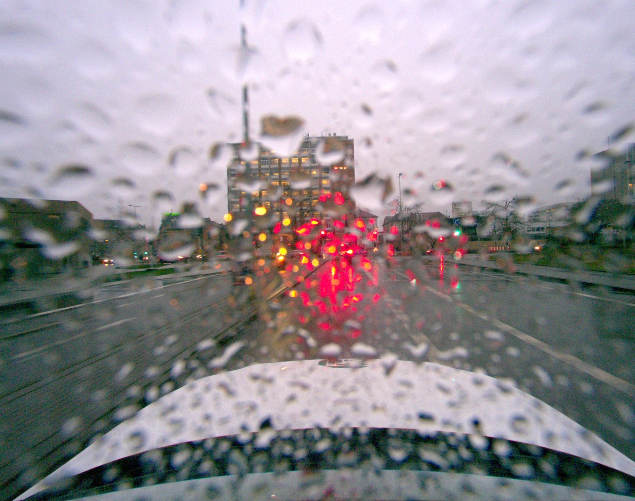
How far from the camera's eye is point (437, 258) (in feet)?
87.7

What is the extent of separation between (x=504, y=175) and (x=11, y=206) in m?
47.5

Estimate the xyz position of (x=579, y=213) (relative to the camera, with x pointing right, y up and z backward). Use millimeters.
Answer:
(58734, 8135, -62651)

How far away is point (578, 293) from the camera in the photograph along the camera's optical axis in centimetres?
869

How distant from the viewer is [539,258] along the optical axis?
20.0 m

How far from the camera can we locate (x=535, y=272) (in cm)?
1399

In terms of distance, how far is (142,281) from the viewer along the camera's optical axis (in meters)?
16.8

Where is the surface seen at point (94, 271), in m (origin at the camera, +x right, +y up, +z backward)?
(-10.65, -1.00, -15.32)

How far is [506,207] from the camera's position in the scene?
78.9ft

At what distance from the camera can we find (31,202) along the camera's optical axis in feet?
110

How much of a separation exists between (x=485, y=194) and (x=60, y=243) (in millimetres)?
36934

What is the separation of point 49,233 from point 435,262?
110 feet

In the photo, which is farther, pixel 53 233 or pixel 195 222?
pixel 195 222

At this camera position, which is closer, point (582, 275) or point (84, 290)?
point (582, 275)

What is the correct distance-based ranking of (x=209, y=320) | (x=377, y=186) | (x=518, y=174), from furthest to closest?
(x=377, y=186) > (x=518, y=174) > (x=209, y=320)

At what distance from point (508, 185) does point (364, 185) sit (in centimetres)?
1670

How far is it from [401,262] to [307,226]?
11.6 m

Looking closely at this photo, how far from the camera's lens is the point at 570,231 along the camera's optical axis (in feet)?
235

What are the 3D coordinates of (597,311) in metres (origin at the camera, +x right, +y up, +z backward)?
(6.29, -1.36, -6.30)

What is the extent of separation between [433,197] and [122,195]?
2401 cm

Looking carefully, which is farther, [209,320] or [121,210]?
[121,210]

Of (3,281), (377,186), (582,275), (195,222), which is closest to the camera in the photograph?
(582,275)

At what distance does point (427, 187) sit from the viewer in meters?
26.4
